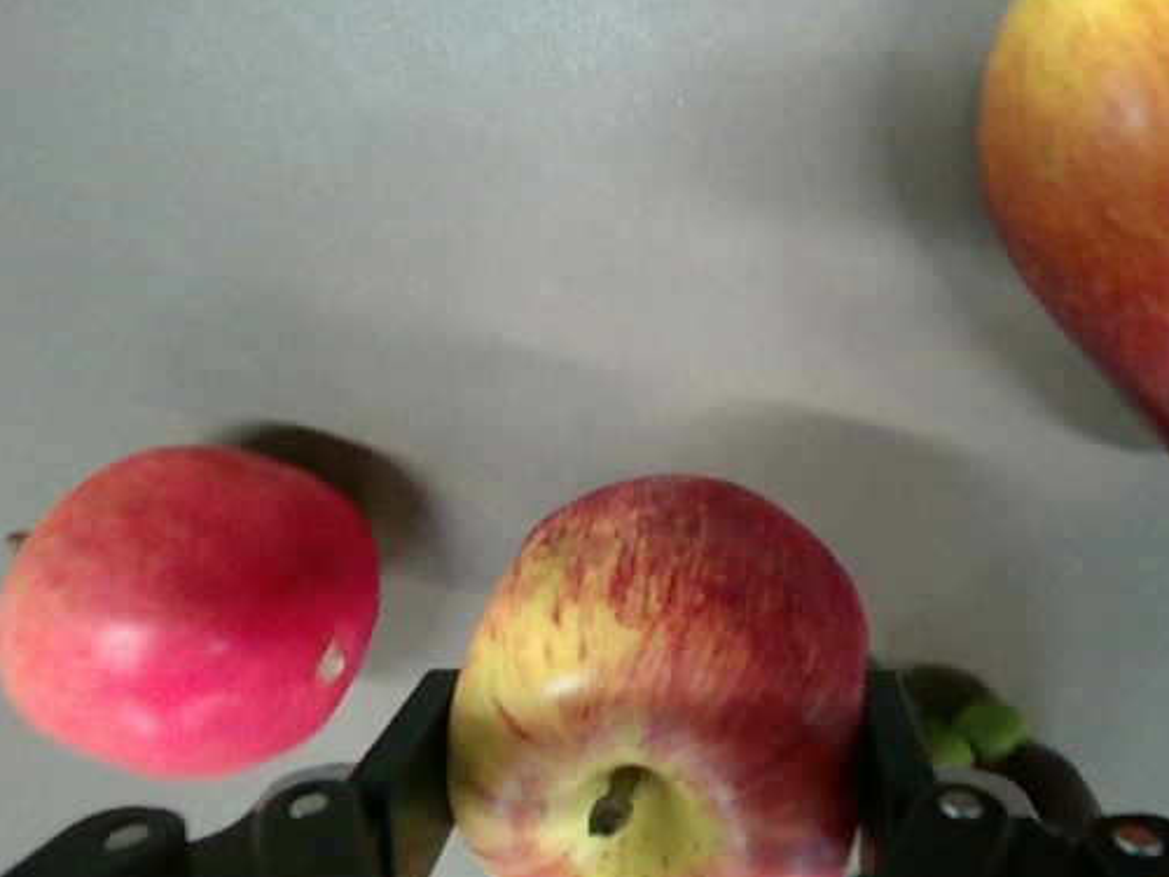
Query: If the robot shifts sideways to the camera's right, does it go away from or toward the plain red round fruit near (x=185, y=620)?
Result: away from
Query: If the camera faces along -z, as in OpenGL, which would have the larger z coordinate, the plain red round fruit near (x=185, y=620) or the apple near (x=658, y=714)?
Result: the apple
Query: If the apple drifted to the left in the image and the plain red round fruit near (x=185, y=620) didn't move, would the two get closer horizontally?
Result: yes
